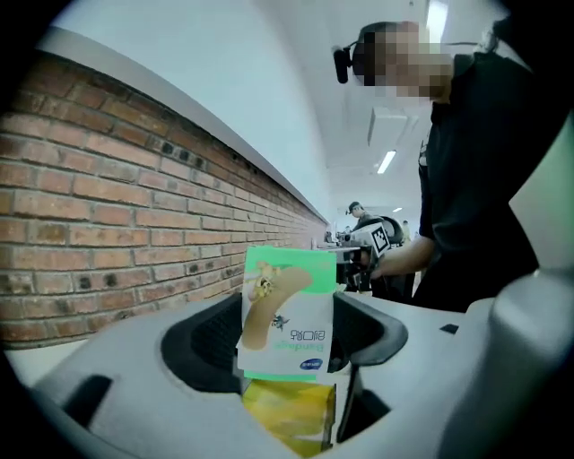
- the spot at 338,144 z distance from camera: 108.7 inches.
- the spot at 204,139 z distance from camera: 17.7 inches.
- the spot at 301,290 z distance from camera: 4.3 inches.
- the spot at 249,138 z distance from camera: 20.2 inches.
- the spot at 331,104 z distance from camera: 67.3 inches.
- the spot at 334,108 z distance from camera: 70.8 inches.
